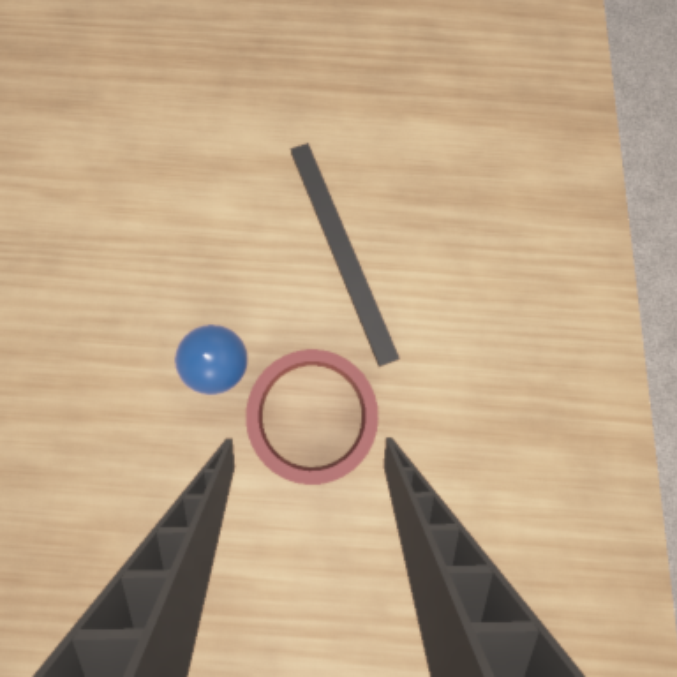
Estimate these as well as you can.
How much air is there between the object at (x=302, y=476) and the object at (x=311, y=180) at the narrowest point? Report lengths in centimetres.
1.7 cm
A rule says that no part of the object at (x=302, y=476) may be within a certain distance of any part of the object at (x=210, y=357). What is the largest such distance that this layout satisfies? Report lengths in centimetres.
1.0 cm
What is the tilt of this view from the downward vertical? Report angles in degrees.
13°
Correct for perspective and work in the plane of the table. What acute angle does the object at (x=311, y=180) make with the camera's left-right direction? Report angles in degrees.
69°
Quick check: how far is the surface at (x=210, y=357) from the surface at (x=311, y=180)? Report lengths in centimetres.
17.9 cm
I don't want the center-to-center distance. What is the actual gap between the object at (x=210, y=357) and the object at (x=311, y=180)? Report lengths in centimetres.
9.2 cm
